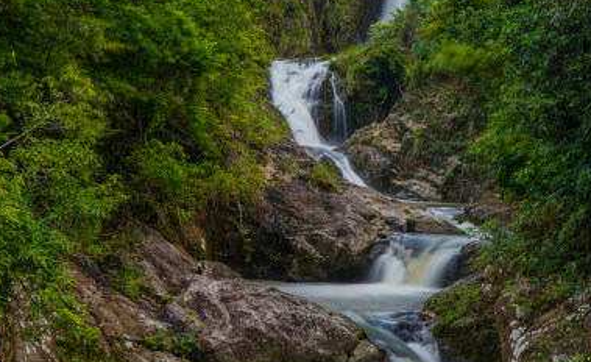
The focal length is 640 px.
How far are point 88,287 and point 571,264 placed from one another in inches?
253

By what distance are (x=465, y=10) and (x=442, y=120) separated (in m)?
9.86

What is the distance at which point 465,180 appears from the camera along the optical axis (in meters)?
21.5

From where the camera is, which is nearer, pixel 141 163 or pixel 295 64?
pixel 141 163

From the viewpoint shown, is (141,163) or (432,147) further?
(432,147)

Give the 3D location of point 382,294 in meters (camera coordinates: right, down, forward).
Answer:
(1.89, 2.37, 13.61)

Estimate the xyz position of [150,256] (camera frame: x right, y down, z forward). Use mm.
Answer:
(-2220, 1174, 10873)

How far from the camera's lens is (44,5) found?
29.2 feet

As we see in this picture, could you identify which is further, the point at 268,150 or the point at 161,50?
the point at 268,150

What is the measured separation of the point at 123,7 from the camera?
10.2 meters

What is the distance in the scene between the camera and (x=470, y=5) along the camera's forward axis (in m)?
11.1

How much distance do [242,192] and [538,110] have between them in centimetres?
832

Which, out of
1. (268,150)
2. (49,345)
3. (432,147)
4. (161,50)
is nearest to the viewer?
(49,345)

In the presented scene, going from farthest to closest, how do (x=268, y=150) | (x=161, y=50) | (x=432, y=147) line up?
(x=432, y=147) > (x=268, y=150) > (x=161, y=50)

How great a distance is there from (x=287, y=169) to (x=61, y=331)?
8510mm

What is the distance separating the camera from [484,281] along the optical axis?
33.1ft

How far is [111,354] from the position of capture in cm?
894

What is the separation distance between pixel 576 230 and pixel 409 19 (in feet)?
64.8

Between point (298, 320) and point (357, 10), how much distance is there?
1021 inches

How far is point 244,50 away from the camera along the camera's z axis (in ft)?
40.0

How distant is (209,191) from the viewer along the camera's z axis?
13062 mm

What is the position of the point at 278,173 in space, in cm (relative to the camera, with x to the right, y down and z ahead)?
(-34, -19, 1605)

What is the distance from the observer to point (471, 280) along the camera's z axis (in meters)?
11.0
